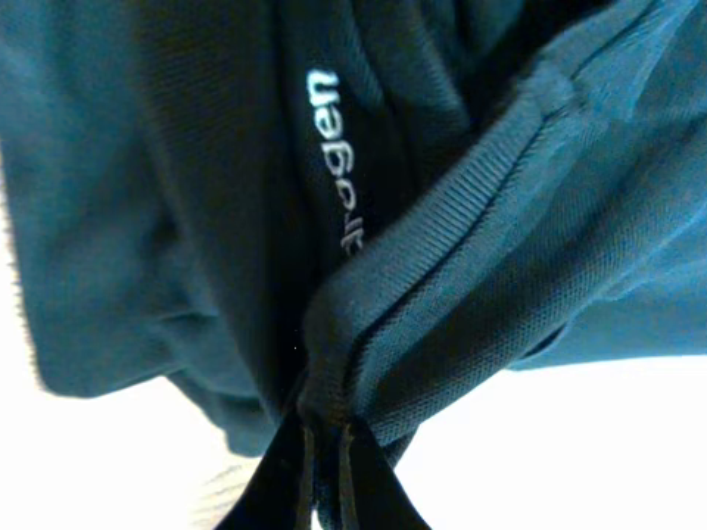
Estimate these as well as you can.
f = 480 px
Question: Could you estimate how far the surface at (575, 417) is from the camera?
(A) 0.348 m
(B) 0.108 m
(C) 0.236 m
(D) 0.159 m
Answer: C

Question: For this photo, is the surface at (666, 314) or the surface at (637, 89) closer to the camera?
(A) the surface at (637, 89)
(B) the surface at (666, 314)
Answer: A

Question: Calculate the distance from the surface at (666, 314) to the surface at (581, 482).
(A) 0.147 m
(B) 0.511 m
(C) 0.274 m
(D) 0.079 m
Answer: A

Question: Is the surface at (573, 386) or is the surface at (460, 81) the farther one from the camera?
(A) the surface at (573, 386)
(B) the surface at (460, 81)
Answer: A

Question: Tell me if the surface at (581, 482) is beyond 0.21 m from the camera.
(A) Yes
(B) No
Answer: A

